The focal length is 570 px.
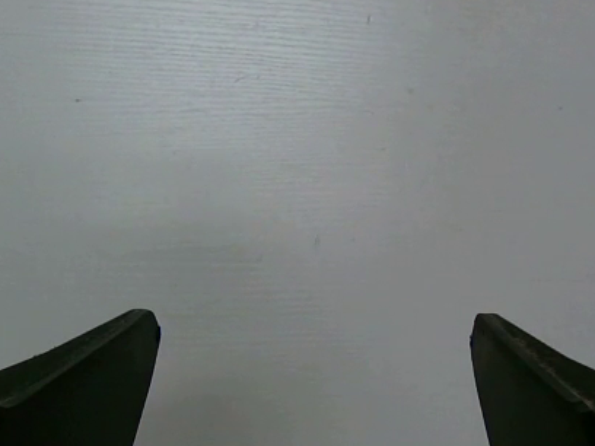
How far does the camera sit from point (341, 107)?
38.5cm

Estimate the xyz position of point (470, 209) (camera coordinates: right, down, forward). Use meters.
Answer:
(0.124, -0.010, 0.404)

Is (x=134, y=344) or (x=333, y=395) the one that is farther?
(x=333, y=395)

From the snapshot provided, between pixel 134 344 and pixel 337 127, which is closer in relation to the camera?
pixel 134 344

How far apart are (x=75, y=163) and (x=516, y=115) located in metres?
0.299

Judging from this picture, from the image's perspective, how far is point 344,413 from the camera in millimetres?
398

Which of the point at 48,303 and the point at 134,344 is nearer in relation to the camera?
the point at 134,344

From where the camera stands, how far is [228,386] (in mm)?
383

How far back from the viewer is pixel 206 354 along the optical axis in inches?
14.95

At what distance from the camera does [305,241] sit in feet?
1.267

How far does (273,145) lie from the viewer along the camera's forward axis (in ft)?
1.245

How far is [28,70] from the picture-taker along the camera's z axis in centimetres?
35.4

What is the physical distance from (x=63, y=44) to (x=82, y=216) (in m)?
0.103

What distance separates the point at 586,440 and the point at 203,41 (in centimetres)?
34.0

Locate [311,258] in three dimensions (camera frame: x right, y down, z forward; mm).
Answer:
(10, 24, 387)

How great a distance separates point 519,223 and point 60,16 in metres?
0.332

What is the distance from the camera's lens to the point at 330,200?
0.388 metres

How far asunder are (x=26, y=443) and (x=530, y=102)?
39.9cm

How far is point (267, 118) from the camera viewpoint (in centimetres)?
37.8

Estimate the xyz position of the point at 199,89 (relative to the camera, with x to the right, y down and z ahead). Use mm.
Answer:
(-61, -83, 370)

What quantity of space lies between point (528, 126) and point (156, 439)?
1.111 ft
